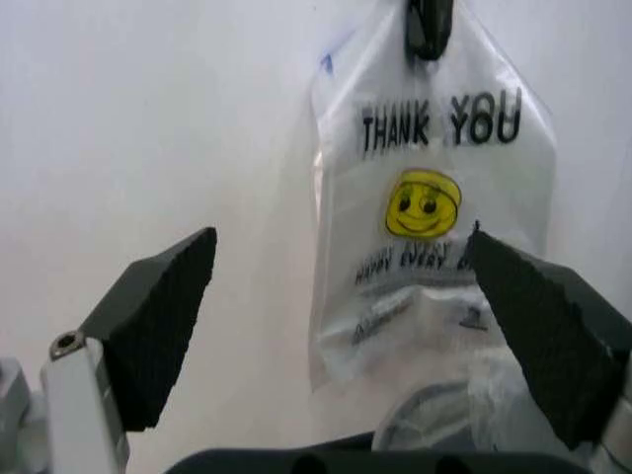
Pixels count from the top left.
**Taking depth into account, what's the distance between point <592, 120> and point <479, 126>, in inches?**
9.7 inches

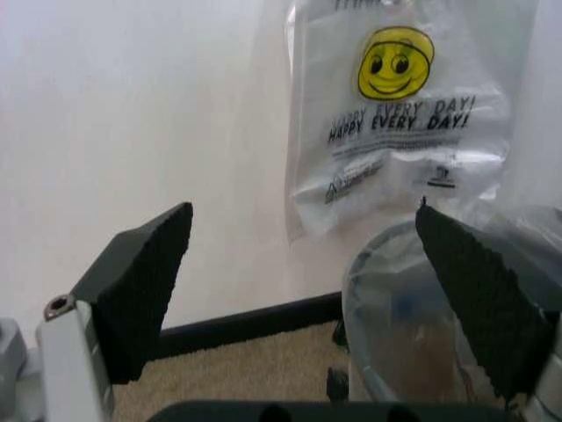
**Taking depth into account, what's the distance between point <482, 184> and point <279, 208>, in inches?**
12.1 inches

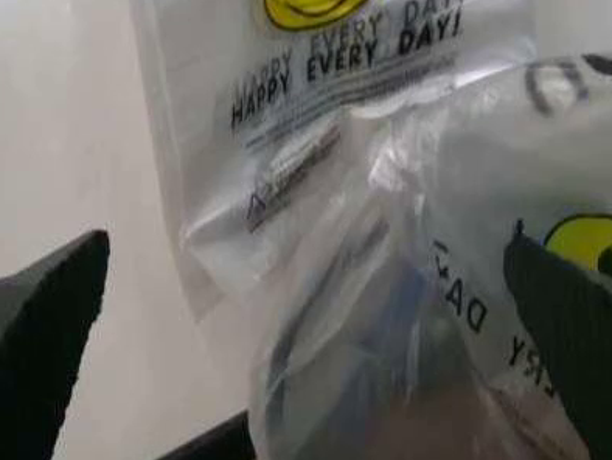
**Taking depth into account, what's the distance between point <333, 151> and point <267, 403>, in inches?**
10.1 inches

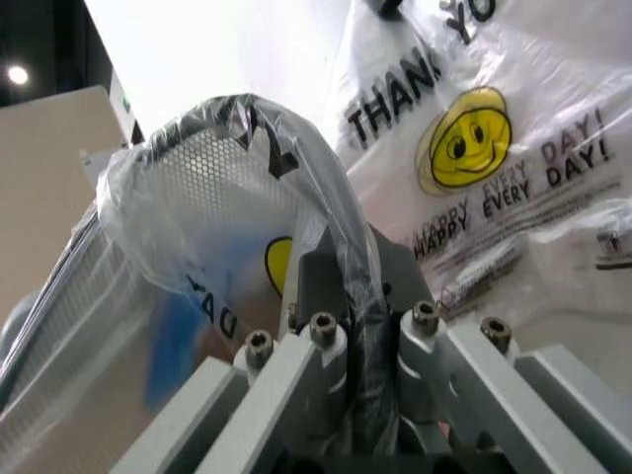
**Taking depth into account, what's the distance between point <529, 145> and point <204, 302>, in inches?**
12.0 inches

